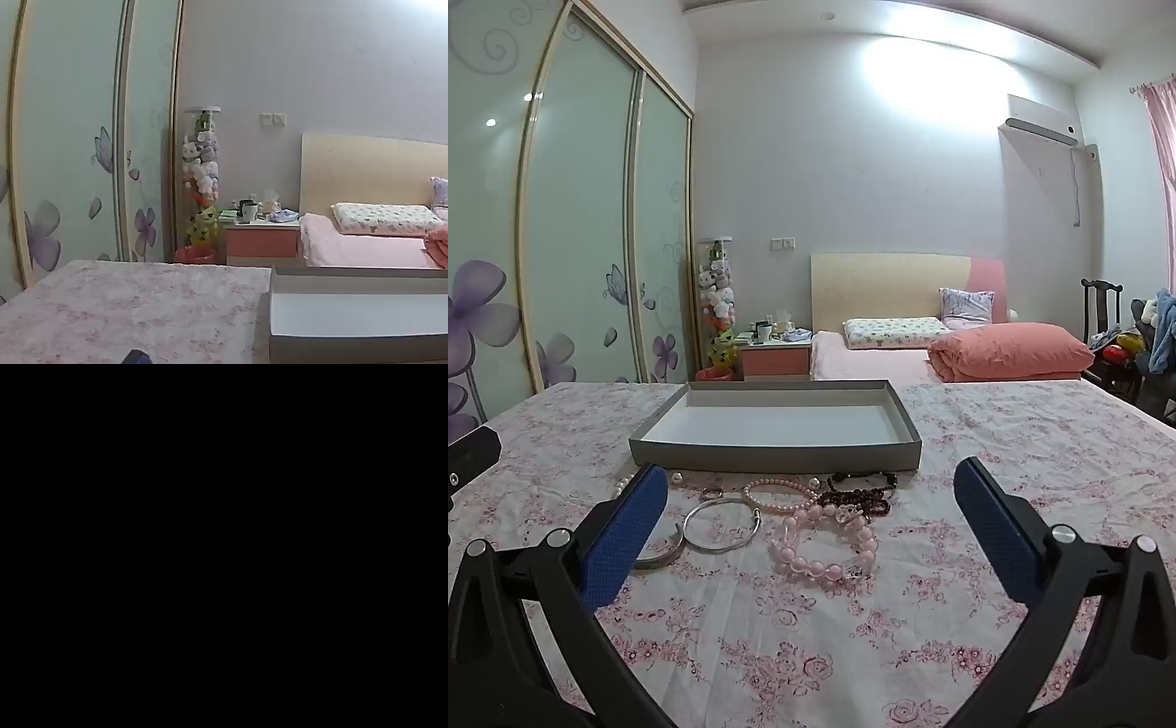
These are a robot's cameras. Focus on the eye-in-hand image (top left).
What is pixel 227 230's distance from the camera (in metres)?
2.21

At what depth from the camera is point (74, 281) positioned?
0.56 meters

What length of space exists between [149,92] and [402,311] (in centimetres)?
190.4

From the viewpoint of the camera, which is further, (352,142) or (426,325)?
(352,142)

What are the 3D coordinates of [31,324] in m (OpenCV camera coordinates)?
(-0.267, 0.168, 0.407)

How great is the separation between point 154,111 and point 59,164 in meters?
1.02

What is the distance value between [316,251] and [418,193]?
3.663 ft

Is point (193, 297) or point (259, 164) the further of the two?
point (259, 164)

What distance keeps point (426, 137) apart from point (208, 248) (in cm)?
171.8

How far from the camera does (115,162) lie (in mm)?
1699

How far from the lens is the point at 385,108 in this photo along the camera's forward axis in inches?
91.78

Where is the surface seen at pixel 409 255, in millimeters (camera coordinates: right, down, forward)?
(893, 343, 1563)

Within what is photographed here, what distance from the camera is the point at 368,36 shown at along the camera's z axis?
7.559 ft

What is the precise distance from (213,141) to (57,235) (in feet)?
4.38

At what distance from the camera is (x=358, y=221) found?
1934mm

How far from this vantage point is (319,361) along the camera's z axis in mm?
312

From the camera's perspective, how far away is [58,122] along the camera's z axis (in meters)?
1.20

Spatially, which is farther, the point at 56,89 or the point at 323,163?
the point at 323,163

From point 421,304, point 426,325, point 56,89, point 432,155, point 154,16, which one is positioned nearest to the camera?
point 426,325

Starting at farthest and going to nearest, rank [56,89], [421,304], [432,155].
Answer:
[432,155]
[56,89]
[421,304]

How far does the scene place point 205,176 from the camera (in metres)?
2.33

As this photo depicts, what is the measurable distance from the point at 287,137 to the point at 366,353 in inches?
87.33

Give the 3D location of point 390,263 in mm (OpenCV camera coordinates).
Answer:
(746, 357, 1472)
